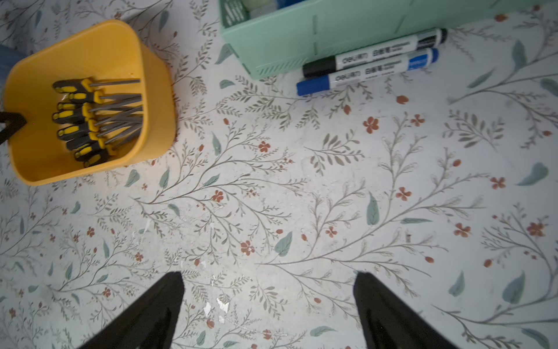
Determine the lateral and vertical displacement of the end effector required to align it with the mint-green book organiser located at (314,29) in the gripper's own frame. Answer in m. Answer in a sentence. The alignment correction needed for the mint-green book organiser located at (314,29) in the gripper's frame is 0.040 meters to the right and 0.117 meters up.
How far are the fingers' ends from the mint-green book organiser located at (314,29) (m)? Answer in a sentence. Measured at the fingertips, my distance to the mint-green book organiser located at (314,29) is 0.201 meters.
